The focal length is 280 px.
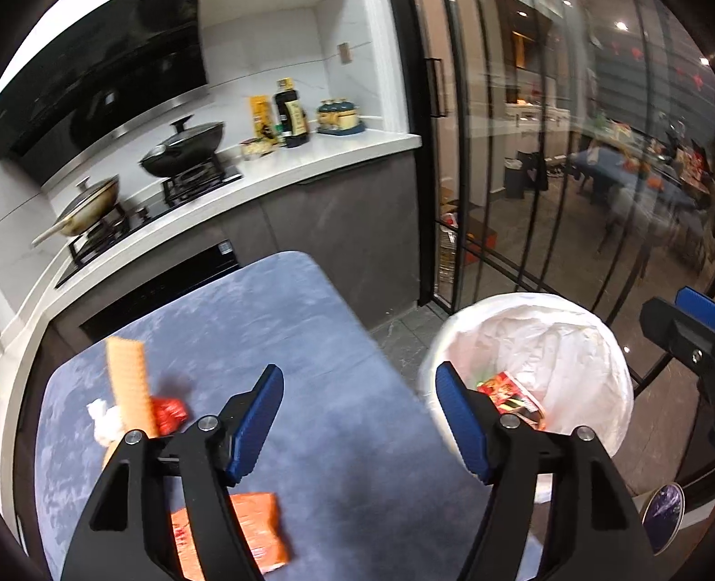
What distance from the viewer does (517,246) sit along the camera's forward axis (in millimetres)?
704

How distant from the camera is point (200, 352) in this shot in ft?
1.081

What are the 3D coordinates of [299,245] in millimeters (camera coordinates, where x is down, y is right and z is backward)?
(-134, -172, -813)

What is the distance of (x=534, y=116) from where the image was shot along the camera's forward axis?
1.484ft

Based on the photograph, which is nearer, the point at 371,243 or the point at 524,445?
the point at 524,445

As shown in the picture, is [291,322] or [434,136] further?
[434,136]

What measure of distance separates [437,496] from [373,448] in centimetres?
7.4

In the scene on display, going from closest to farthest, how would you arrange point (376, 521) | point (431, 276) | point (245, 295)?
point (376, 521), point (245, 295), point (431, 276)

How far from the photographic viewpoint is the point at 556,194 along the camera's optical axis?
1.683 ft

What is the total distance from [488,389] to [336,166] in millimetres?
658

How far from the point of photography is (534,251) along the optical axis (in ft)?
2.149

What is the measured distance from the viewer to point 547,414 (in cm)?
33.1

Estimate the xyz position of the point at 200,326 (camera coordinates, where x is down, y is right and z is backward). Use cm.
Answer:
(5.4, -23.3, -36.9)

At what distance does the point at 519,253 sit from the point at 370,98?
0.741 metres

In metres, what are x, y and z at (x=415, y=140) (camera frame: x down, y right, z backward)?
(-0.479, 0.183, -0.790)

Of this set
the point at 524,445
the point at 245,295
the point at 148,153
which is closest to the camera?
the point at 524,445

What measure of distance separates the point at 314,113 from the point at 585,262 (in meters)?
1.209

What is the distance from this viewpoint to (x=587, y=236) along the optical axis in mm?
477

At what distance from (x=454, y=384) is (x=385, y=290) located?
102.8 centimetres

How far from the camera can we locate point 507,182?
2.077 ft

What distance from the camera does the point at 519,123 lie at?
19.67 inches

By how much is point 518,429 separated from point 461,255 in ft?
3.087
